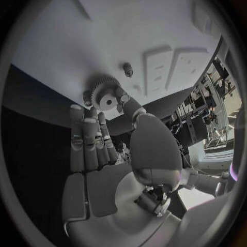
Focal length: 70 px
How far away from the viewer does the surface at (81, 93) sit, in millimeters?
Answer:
124 mm
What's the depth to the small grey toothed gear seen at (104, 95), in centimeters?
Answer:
11.3 cm
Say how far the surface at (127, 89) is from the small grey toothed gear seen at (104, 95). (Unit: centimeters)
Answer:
6.4 cm
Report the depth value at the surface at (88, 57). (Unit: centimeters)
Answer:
7.1 cm
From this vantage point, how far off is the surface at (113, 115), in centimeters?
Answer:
26.5 cm
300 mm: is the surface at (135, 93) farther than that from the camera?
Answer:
no
